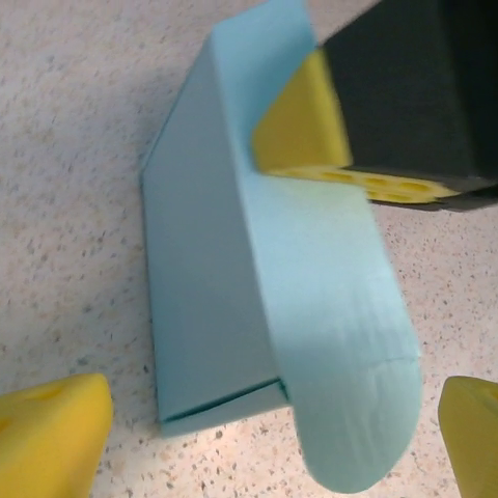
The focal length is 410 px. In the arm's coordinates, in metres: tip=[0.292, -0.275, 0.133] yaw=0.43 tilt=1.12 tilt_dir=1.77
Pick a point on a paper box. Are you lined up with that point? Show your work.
Paper box: pixel (206, 259)
Going straight down, the gripper lands at: (166, 457)
Offset right in the picture: about -0.009 m, after correcting for the viewing angle (in raw pixels, the point is right of the landing spot)
Offset up in the picture: about 0.061 m
Picture right, in the arm's axes = (cos(yaw), sin(yaw)) = (cos(0.43), sin(0.43)) = (0.909, 0.417)
Picture up, in the arm's axes = (-sin(yaw), cos(yaw)) = (-0.417, 0.909)
Move = offset right * picture right + offset up * picture up = -0.009 * (0.909, 0.417) + 0.061 * (-0.417, 0.909) = (-0.034, 0.052) m
New position = tip + move = (0.292, -0.275) + (-0.034, 0.052) = (0.258, -0.223) m
Distance to move = sqrt((-0.034)^2 + 0.052^2) = 0.062 m
Lined up (within 0.02 m)? 0.062 >= 0.02, so no
